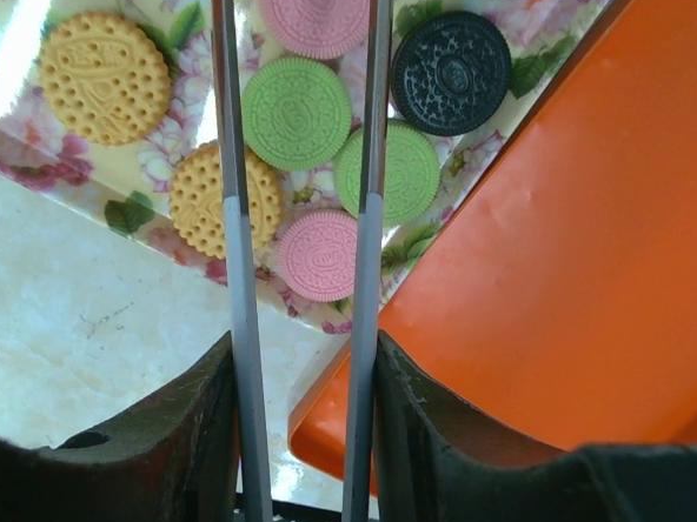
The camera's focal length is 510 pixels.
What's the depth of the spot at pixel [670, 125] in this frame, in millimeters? 228 mm.
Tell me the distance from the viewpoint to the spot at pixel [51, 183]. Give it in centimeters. 20.2 cm.
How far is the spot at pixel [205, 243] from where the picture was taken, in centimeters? 21.7 cm.
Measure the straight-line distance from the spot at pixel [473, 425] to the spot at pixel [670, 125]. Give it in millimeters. 208 mm.
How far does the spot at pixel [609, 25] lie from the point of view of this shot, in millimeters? 204 mm.
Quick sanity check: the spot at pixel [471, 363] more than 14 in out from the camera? No.
